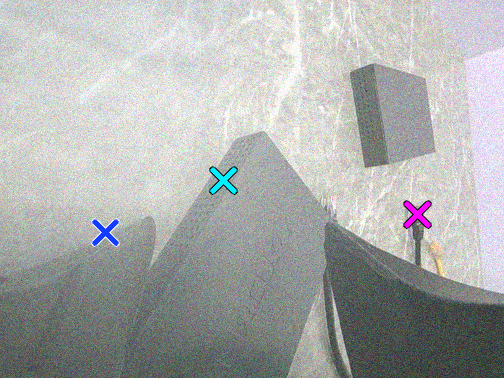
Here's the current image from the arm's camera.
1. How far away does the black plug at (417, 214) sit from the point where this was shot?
14.8 inches
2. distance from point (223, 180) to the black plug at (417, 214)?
12.0 inches
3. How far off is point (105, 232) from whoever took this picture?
5.5 inches
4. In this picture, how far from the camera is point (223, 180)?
6.5 inches
